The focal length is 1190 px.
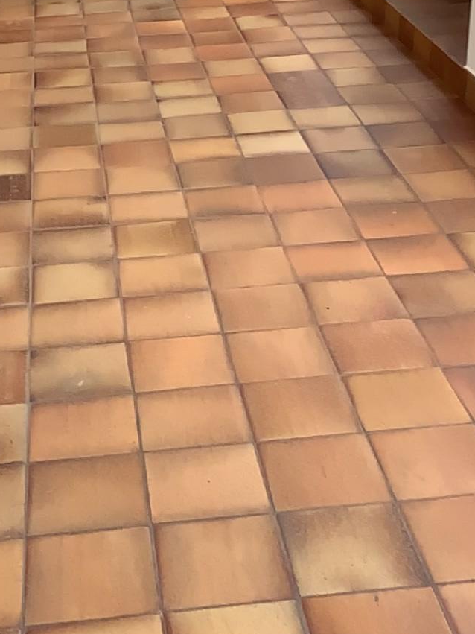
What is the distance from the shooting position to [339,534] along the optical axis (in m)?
2.34

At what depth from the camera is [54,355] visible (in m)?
2.96

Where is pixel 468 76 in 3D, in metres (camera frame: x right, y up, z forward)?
(0.90, 0.94, 4.66)

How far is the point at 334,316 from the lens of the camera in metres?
3.13

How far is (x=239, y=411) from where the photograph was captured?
2734 mm

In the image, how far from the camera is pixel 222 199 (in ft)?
12.6

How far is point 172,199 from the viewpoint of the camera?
151 inches

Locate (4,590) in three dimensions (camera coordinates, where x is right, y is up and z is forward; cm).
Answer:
(-43, -50, 220)

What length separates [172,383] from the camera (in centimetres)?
284

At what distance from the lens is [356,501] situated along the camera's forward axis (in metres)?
2.43

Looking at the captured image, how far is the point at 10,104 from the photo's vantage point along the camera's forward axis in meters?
4.70

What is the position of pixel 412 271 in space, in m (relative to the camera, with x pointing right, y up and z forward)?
(0.49, 0.13, 3.35)
